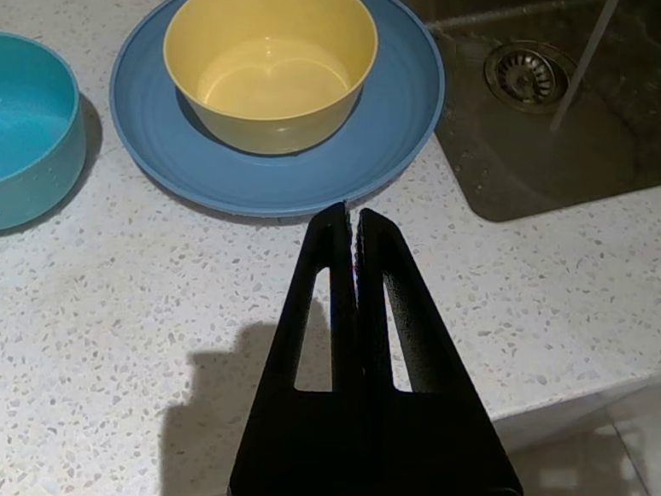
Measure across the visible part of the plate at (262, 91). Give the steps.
Physical size ~ 20.1 cm
Endpoints: (110, 91), (443, 91)
Size in the image = 443 - 110 = 333 px
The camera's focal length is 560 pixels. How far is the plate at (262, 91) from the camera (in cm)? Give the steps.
Depth = focal length * physical size / size in the image = 560 * 20.1 / 333 = 33.8 cm
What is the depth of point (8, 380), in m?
0.28
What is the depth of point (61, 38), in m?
0.41
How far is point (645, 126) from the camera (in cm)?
61.2
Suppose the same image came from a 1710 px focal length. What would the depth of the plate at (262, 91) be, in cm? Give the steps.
Depth = focal length * physical size / size in the image = 1710 * 20.1 / 333 = 103.2 cm
